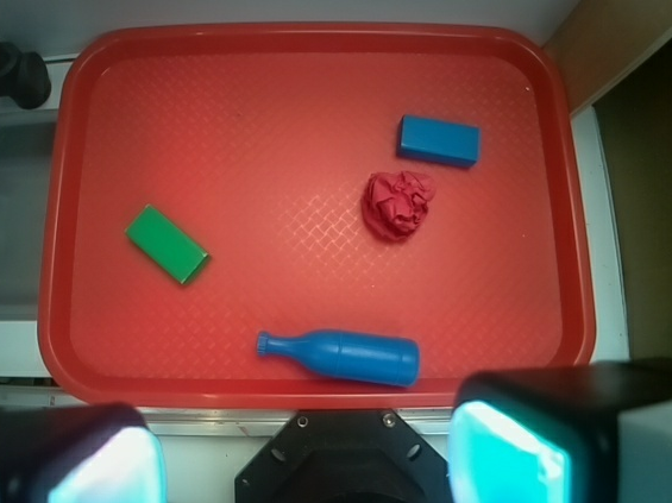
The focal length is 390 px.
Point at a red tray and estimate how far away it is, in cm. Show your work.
Position in the image: (319, 46)
Endpoints: (48, 217), (582, 217)
Size in the image = 582 - 48 = 534 px
Real size ~ 40.3 cm
Depth = focal length * real size / size in the image = 390 * 40.3 / 534 = 29.4 cm
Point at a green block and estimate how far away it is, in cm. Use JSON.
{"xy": [167, 244], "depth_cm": 28.3}
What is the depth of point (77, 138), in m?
0.301
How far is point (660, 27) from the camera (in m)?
0.206
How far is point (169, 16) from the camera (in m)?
0.297
